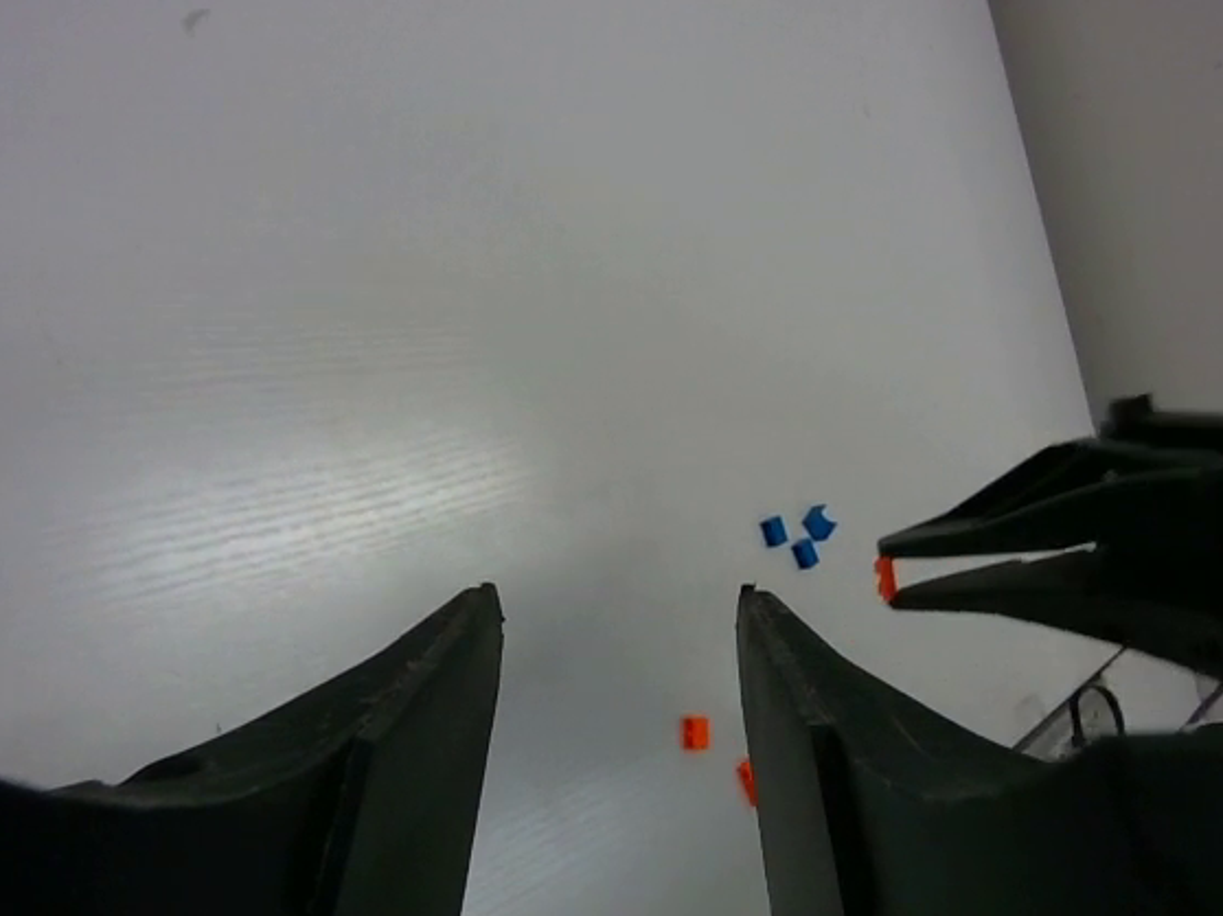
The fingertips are 20.4 centimetres off the table.
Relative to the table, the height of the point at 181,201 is 0.0 centimetres.
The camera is 32.2 centimetres above the table.
